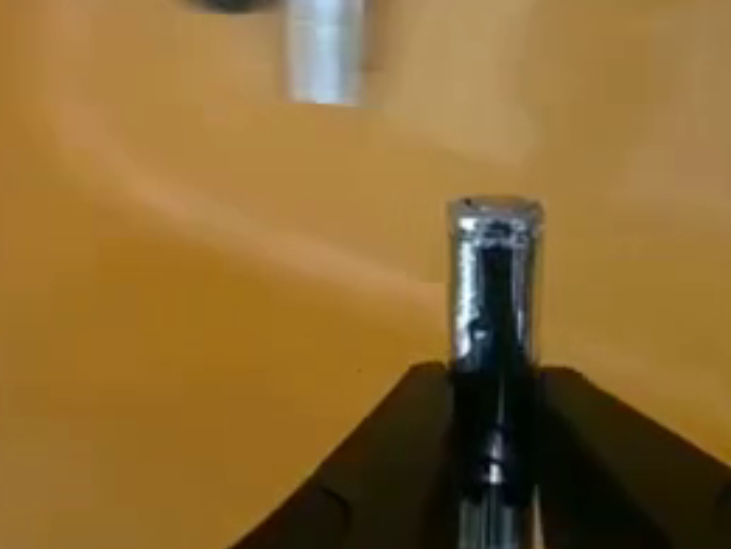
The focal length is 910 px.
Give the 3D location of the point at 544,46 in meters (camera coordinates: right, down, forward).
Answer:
(0.030, -0.038, 0.151)

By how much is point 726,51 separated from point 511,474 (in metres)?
0.084

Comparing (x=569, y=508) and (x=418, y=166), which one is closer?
(x=569, y=508)

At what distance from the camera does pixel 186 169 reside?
18.3cm

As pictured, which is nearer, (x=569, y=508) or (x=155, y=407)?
(x=569, y=508)

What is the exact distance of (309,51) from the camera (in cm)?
16.0

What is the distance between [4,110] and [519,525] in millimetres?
127

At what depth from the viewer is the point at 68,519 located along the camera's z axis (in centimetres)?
14.9

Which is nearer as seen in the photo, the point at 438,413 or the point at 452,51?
the point at 438,413

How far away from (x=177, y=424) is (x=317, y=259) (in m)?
0.044

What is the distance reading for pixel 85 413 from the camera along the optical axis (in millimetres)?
162

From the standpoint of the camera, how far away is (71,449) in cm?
15.7

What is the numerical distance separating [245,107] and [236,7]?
22mm

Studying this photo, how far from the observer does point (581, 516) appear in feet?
0.264

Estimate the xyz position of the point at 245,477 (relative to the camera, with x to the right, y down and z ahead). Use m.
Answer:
(-0.021, 0.036, 0.162)

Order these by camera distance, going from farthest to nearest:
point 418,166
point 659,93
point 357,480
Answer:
point 418,166 > point 659,93 > point 357,480

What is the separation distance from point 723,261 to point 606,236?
0.072 ft

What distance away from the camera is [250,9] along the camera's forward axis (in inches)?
6.20

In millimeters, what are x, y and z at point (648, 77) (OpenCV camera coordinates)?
(47, -33, 149)

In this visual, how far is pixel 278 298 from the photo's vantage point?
18.6cm

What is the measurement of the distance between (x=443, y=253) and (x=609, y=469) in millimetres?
104

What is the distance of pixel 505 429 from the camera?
9.9 cm

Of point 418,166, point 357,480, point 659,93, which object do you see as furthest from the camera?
point 418,166
